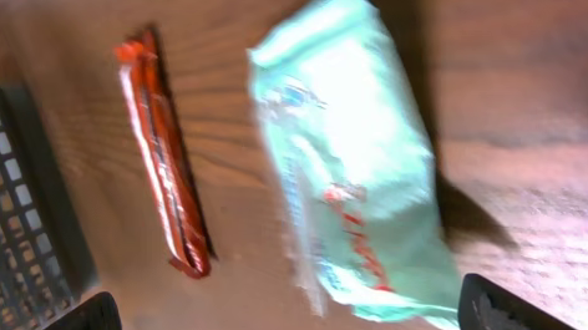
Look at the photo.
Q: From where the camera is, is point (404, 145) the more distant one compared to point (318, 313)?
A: No
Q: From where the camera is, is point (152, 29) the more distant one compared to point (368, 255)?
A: Yes
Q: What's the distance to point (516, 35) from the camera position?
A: Roughly 12.1 centimetres.
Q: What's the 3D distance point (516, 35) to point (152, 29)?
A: Estimated: 21.5 centimetres.
